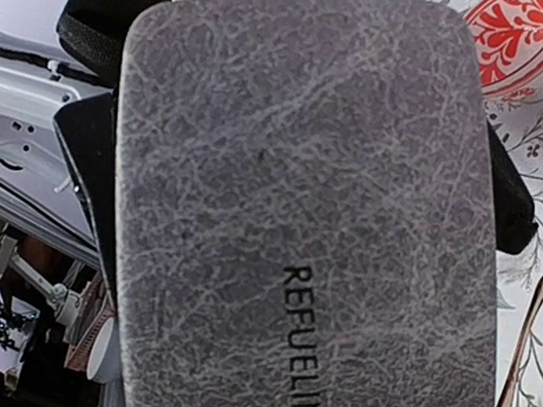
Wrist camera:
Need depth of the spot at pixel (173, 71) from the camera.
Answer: 7.9 cm from the camera.
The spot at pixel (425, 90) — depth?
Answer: Estimated at 7.9 cm.
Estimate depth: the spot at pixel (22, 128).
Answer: 38.0 cm from the camera.
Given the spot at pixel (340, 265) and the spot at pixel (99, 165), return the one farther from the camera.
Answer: It would be the spot at pixel (99, 165).
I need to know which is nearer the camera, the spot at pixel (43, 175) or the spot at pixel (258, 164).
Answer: The closer one is the spot at pixel (258, 164).
